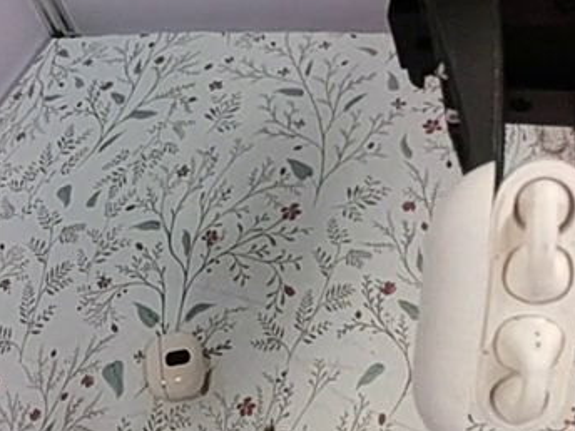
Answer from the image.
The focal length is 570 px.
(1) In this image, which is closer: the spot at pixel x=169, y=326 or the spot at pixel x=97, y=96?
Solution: The spot at pixel x=169, y=326
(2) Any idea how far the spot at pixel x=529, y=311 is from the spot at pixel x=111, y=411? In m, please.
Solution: Around 0.38 meters
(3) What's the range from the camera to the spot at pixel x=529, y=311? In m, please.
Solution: Around 0.12 meters
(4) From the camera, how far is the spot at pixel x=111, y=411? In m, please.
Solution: Around 0.42 meters
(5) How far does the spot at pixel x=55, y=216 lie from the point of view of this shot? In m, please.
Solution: Around 0.56 meters
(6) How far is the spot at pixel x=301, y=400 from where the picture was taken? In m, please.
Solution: Around 0.41 meters
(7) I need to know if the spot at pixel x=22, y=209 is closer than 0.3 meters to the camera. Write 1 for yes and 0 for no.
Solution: 0
